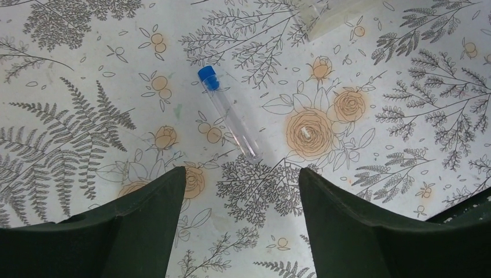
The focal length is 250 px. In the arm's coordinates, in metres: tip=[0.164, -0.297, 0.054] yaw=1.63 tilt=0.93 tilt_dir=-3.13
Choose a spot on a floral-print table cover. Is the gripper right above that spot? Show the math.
Floral-print table cover: at (360, 101)
Spot straight below the gripper: (239, 168)
Offset right in the picture ≈ 0.101 m
Offset up in the picture ≈ 0.055 m
Picture right, in the arm's axes = (cos(yaw), sin(yaw)) = (cos(1.63), sin(1.63)) = (-0.059, 0.998)
Picture up, in the arm's axes = (-sin(yaw), cos(yaw)) = (-0.998, -0.059)
Move = offset right · picture right + offset up · picture up = 0.101 · (-0.059, 0.998) + 0.055 · (-0.998, -0.059) = (-0.061, 0.098) m
New position = tip + move = (0.164, -0.297) + (-0.061, 0.098) = (0.103, -0.199) m
Length of the move = √((-0.061)² + 0.098²) = 0.115 m
Lined up (within 0.02 m)? 0.115 ≥ 0.02, so no
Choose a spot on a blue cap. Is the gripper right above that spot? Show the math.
Blue cap: at (206, 72)
Spot straight below the gripper: (239, 168)
Offset right in the picture ≈ -0.026 m
Offset up in the picture ≈ 0.075 m
Picture right, in the arm's axes = (cos(yaw), sin(yaw)) = (cos(1.63), sin(1.63)) = (-0.059, 0.998)
Picture up, in the arm's axes = (-sin(yaw), cos(yaw)) = (-0.998, -0.059)
Move = offset right · picture right + offset up · picture up = -0.026 · (-0.059, 0.998) + 0.075 · (-0.998, -0.059) = (-0.073, -0.030) m
New position = tip + move = (0.164, -0.297) + (-0.073, -0.030) = (0.091, -0.327) m
Length of the move = √((-0.073)² + (-0.030)²) = 0.079 m
Lined up (within 0.02 m)? 0.079 ≥ 0.02, so no
